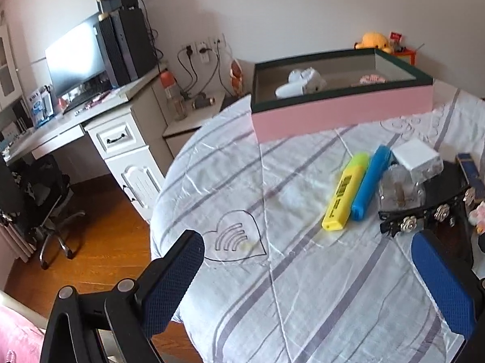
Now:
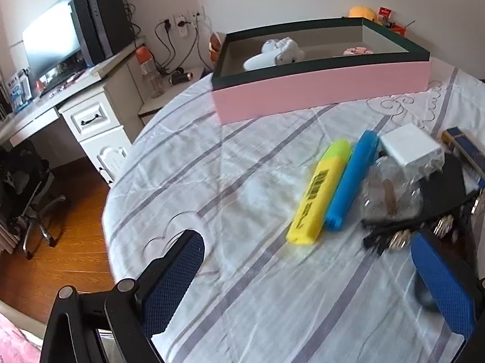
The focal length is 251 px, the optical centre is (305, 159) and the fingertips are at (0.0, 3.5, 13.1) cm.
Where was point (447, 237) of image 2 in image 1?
[446, 221]
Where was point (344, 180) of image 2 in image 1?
[364, 182]
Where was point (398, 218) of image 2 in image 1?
[407, 208]
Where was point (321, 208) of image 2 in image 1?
[347, 202]
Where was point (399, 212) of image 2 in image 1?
[407, 205]
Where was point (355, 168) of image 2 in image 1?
[372, 173]
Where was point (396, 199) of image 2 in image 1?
[404, 196]
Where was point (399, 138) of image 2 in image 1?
[406, 150]
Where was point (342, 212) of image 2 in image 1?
[363, 205]
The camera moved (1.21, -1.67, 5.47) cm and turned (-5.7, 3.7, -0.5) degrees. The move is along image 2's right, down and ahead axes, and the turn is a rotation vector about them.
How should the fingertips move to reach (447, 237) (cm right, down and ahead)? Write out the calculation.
In image 1: (446, 221)
Lens distortion: noticeable, but triangulation still works here
Corrected for the turn = (446, 221) rotated by (5.7, -3.7, 0.5) degrees = (423, 195)
Shift in y = 195 - 237 = -42 px
Pixels from centre = 195 - 159 = 36 px
Depth = (focal length * move down - pixels from centre * move ahead) / shift = (251 * (-1.67) - 36 * 5.47) / (-42) = (-419.17 - 196.92) / (-42) = -616.09 / (-42) = 14.7 cm
Right of the camera ~ 9.8 cm
Down from the camera ~ 5.4 cm
Offset = (right, down, depth) - fingertips = (9.8, 5.4, 14.7) - (0.0, 3.5, 13.1) = (9.8, 1.9, 1.6) cm
Is that point where the fingertips would close? no
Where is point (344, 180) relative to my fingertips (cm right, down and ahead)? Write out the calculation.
In image 1: (364, 182)
Lens distortion: small
Corrected for the turn = (364, 182) rotated by (5.7, -3.7, 0.5) degrees = (347, 157)
Shift in y = 157 - 180 = -23 px
Pixels from centre = 157 - 159 = -2 px
Depth = (focal length * move down - pixels from centre * move ahead) / shift = (251 * (-1.67) - (-2) * 5.47) / (-23) = (-419.17 - (-10.94)) / (-23) = -408.23 / (-23) = 17.7 cm
Right of the camera = (x - centre x) * depth / focal length = (344 - 305) * 17.7 / 251 = 2.8 cm
Down from the camera = (y - centre y) * depth / focal length = (180 - 159) * 17.7 / 251 = 1.5 cm
Offset = (right, down, depth) - fingertips = (2.8, 1.5, 17.7) - (0.0, 3.5, 13.1) = (2.8, -2.0, 4.6) cm
Is that point where the fingertips would close? no
